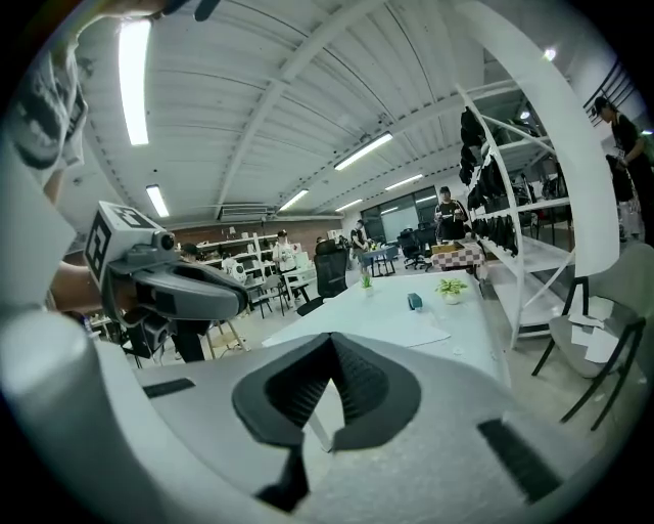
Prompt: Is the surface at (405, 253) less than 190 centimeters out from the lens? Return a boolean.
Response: False

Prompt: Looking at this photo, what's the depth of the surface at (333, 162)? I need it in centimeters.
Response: About 302.5 centimeters

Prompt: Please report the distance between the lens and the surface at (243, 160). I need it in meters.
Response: About 2.250 meters

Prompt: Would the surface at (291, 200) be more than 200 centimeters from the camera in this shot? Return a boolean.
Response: True

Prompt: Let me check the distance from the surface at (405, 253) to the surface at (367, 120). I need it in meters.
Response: About 3.474 meters

